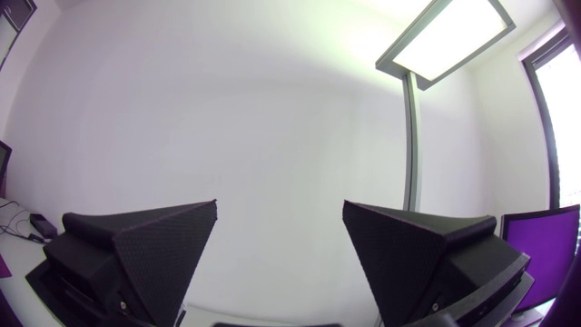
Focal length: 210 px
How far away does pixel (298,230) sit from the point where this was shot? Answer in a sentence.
The z-distance from the camera to pixel (298,230) is 31.5 inches.

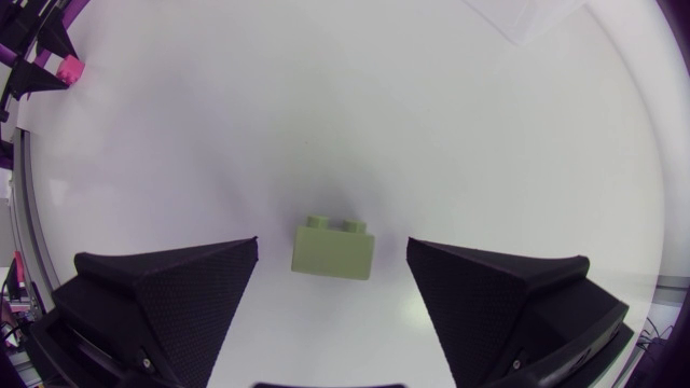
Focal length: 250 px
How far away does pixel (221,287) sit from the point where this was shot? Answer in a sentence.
The z-distance from the camera to pixel (221,287) is 3.0 inches.

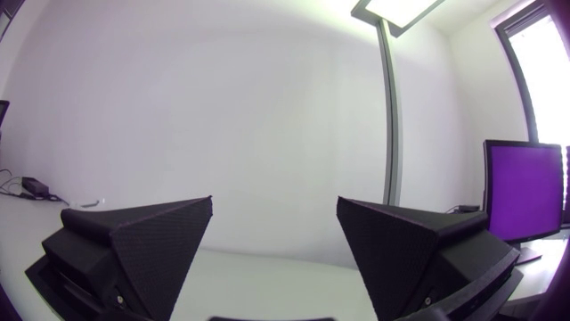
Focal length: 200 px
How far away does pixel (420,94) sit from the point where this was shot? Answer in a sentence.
The z-distance from the camera to pixel (420,94) is 42.4 inches.

